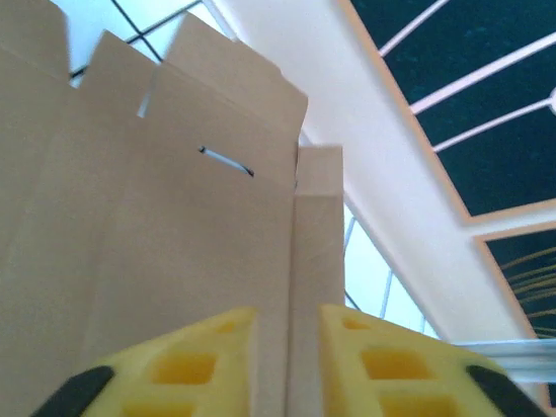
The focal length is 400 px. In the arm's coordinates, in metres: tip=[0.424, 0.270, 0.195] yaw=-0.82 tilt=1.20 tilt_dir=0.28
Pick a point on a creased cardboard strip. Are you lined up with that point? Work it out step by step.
Creased cardboard strip: at (316, 234)
Going straight down, the gripper lands at: (16, 368)
Error right in the picture ≈ 0.204 m
Error up in the picture ≈ 0.119 m
Picture right, in the arm's axes = (cos(yaw), sin(yaw)) = (cos(-0.82), sin(-0.82)) = (0.682, -0.731)
Picture up, in the arm's axes = (-sin(yaw), cos(yaw)) = (0.731, 0.682)
Move = error right × picture right + error up × picture up = 0.204 × (0.682, -0.731) + 0.119 × (0.731, 0.682) = (0.226, -0.068) m
New position = tip + move = (0.424, 0.270) + (0.226, -0.068) = (0.650, 0.202) m
Length of the move = √(0.226² + (-0.068)²) = 0.236 m
Lined up (within 0.02 m)? 0.236 ≥ 0.02, so no
